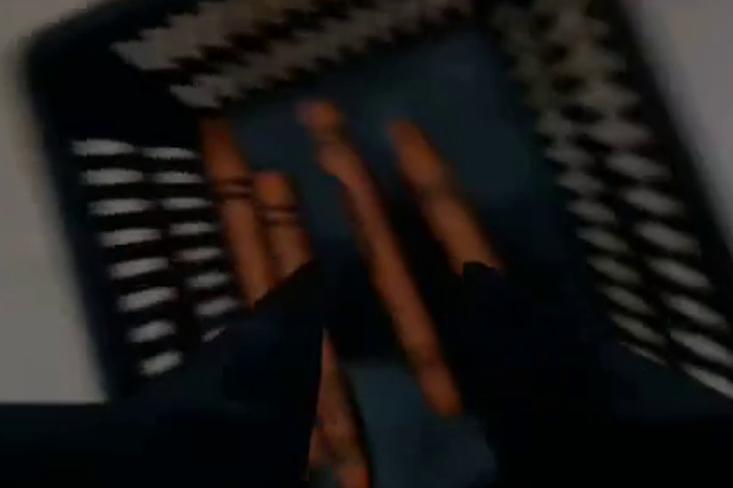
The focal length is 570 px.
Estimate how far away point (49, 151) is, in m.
0.11
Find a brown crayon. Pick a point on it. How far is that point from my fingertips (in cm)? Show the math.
Where the fingertips would meet: pixel (399, 281), depth ≈ 10.9 cm
Brown crayon: pixel (396, 289), depth ≈ 14.3 cm
Forward = object depth - fingertip depth = 14.3 - 10.9 = 3.4 cm
Right of the fingertips ≈ 0.3 cm
Down from the fingertips ≈ 0.8 cm
Straight-line distance = sqrt(forward^2 + right^2 + down^2) = sqrt(3.4^2 + 0.3^2 + 0.8^2) = 3.5 cm
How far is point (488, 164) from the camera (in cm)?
14.2
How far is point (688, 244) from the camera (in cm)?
9.4
